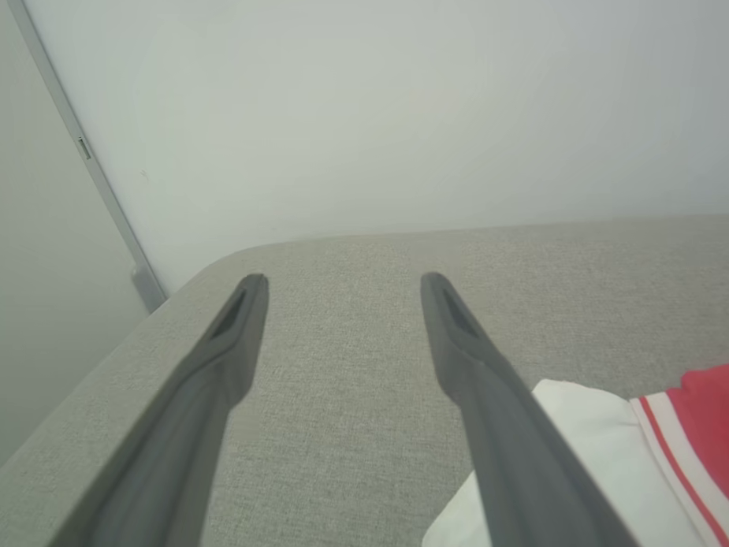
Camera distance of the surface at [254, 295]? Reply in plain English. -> Relative to the camera, the surface at [254, 295] sits at a depth of 9.4 cm.
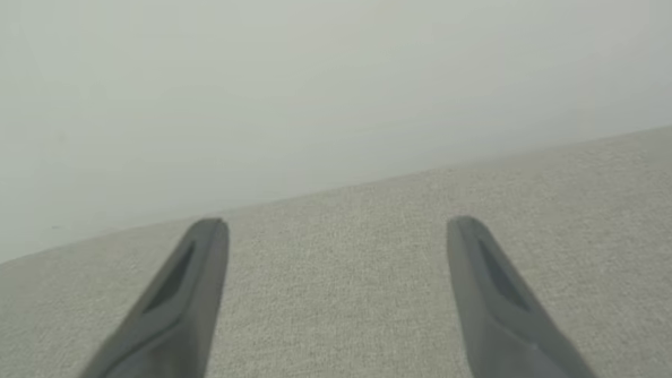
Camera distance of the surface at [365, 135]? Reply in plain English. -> Relative to the camera, the surface at [365, 135] sits at a depth of 63.4 cm.
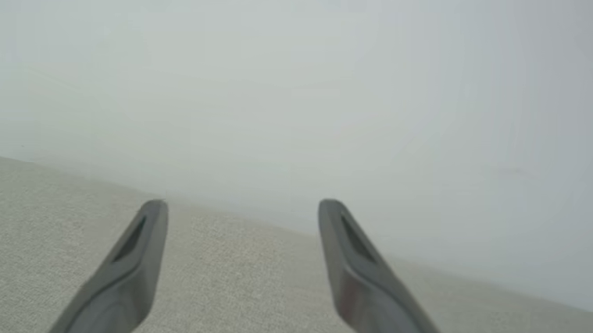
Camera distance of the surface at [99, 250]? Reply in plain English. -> Relative to the camera, the surface at [99, 250] sits at a depth of 36.4 cm.
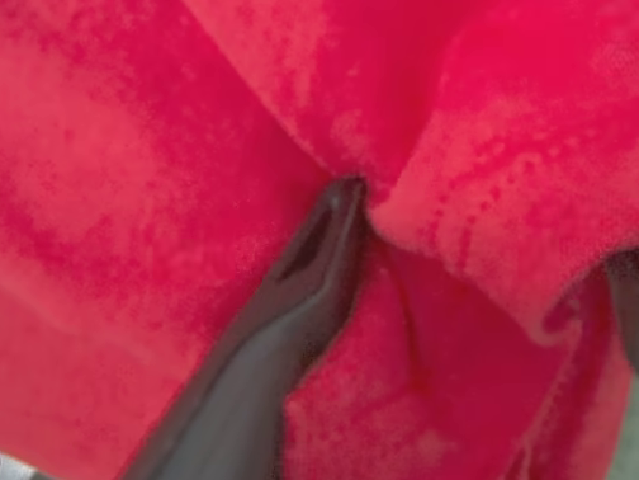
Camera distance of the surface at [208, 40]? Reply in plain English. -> Relative to the camera, the surface at [208, 40] sits at a depth of 10.6 cm.
